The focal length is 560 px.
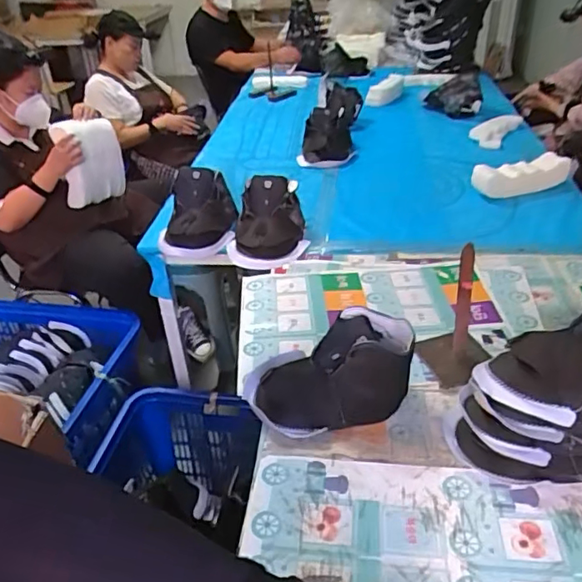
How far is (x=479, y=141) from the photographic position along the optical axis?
205.1 centimetres

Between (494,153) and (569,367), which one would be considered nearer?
(569,367)

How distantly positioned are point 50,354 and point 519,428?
1.50 metres

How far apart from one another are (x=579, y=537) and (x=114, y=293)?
1480mm

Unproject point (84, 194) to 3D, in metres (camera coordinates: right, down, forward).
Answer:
(-0.658, -0.307, 1.780)

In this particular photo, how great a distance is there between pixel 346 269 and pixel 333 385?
0.49 metres

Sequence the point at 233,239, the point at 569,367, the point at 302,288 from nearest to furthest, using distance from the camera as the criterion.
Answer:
the point at 569,367, the point at 302,288, the point at 233,239

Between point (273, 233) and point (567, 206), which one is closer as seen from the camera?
point (273, 233)

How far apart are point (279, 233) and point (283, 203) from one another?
93 millimetres

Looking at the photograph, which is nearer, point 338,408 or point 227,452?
point 338,408

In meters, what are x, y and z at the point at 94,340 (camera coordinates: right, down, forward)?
(-0.632, 0.160, 1.798)

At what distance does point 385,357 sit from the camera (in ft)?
2.87

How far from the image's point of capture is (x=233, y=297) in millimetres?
2308

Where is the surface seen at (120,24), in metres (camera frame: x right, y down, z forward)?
(-0.656, -1.026, 2.150)

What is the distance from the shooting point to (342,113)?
6.396 ft

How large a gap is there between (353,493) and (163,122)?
2058 millimetres

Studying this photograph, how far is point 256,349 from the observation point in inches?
42.41

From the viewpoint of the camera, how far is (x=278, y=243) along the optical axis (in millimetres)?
1342

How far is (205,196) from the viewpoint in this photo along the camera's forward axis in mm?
1433

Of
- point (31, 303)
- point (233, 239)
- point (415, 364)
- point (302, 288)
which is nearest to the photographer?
point (415, 364)

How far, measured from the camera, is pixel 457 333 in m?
1.04

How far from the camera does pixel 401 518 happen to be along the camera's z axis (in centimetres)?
76.0

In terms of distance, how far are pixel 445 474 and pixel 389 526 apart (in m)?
0.12
